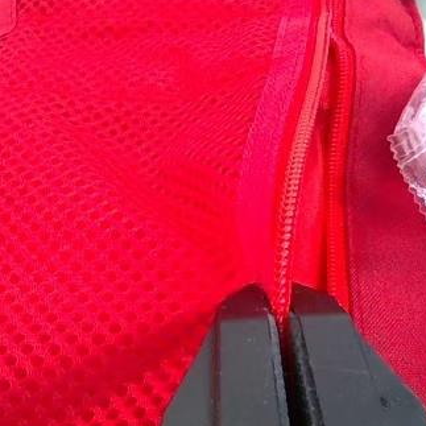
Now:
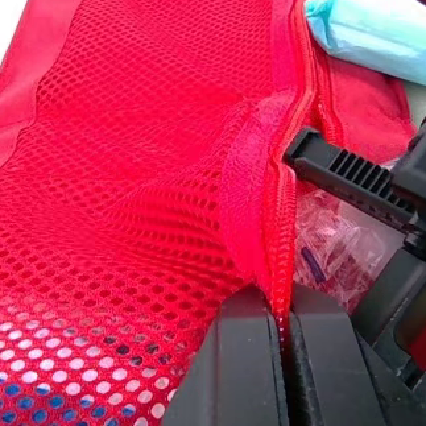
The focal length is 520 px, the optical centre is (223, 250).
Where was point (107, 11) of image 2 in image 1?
out of view
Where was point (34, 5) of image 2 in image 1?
out of view
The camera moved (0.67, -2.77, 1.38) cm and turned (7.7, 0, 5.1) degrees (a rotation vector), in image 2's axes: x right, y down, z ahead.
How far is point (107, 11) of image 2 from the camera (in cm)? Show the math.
Same point in image 1: out of view, so can't triangulate
Depth by eye ≈ 23.1 cm
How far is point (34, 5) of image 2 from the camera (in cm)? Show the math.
Same point in image 1: out of view, so can't triangulate
Depth by eye ≈ 25.2 cm
